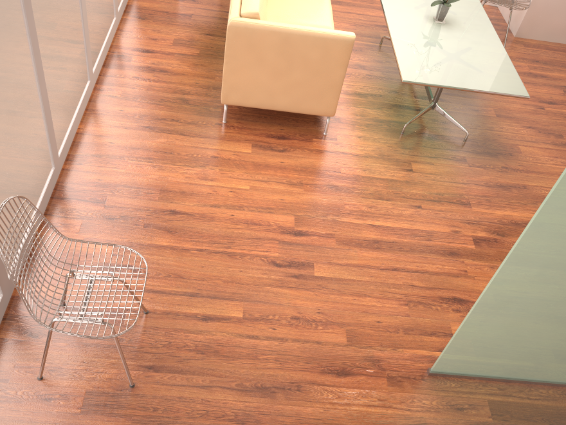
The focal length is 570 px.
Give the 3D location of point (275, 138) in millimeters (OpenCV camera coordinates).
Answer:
(-57, -550, 4348)

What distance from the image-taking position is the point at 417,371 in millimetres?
3029

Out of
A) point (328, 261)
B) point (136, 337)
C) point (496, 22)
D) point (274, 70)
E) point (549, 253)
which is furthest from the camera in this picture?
point (496, 22)

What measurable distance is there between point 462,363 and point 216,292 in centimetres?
139

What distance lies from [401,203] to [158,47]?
2.55 metres

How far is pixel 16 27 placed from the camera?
110 inches

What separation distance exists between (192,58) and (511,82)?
2.56 meters

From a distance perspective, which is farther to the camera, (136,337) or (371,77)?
(371,77)

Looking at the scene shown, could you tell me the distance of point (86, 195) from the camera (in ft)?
11.8

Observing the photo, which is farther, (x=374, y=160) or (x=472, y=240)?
(x=374, y=160)

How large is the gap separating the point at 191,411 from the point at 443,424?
1268 millimetres

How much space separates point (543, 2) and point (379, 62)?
196 centimetres

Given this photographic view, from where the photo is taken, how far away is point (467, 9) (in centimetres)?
514

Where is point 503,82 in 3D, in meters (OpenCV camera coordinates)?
(1.61, -0.94, 4.31)

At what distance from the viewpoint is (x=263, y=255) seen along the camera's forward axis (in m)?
3.47

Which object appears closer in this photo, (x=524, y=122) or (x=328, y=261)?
(x=328, y=261)

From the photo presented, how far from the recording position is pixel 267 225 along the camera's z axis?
12.0ft

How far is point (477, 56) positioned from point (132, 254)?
119 inches

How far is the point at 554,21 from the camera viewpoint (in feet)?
20.2

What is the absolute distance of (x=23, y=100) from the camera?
2.96 metres

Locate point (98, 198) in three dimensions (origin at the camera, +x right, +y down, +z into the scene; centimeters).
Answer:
(-118, -9, 360)

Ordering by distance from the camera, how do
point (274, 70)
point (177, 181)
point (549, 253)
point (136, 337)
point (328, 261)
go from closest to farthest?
point (549, 253) → point (136, 337) → point (328, 261) → point (177, 181) → point (274, 70)

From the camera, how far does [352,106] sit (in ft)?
15.8
